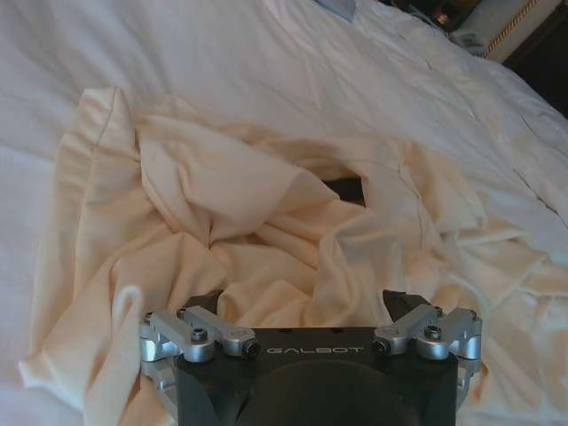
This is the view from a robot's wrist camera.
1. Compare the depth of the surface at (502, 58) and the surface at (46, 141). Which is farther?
The surface at (502, 58)
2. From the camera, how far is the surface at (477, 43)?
209.1 centimetres
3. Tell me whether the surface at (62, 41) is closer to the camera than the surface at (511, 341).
Yes
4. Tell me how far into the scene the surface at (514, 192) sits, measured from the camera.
69.5 centimetres
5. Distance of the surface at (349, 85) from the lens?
57.5 centimetres
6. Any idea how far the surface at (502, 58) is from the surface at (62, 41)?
245.8 centimetres
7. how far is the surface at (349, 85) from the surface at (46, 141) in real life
46.4 centimetres
